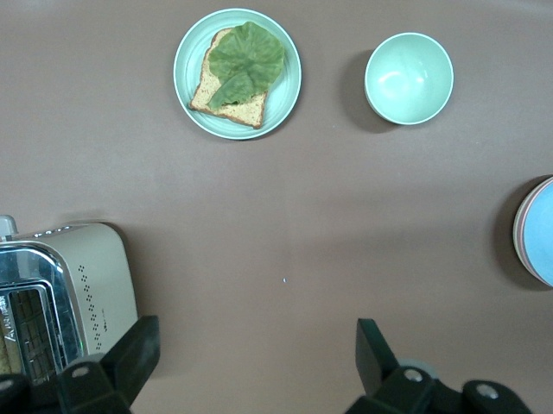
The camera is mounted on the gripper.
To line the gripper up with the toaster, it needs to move 0.241 meters to the left.
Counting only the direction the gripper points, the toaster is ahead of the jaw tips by 0.224 meters.
